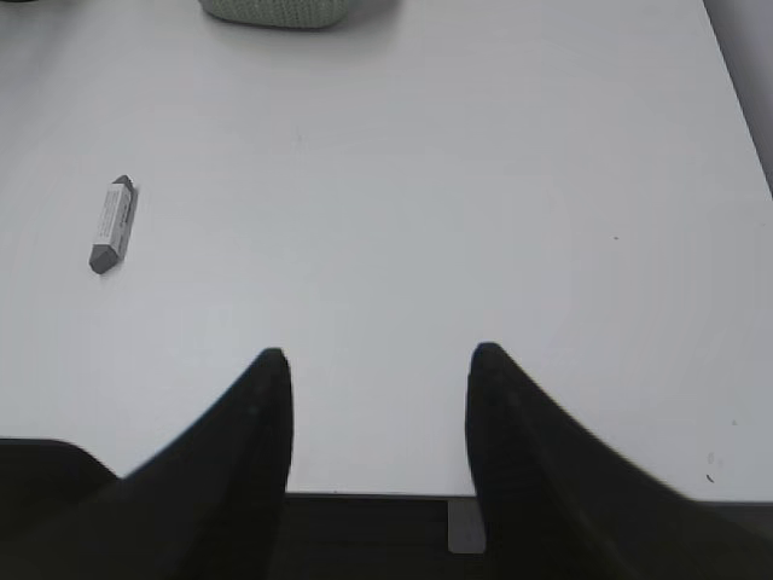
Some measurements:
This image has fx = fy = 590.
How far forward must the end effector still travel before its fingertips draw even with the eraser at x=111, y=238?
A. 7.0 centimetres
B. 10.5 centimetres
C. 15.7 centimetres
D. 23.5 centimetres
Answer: D
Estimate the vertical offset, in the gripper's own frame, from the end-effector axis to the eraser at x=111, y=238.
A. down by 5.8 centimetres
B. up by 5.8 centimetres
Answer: A
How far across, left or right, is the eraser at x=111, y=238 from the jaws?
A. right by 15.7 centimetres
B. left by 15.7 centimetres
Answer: B
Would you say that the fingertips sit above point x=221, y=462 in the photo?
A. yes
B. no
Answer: A
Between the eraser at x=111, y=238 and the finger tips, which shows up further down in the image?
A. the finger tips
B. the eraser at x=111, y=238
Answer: A
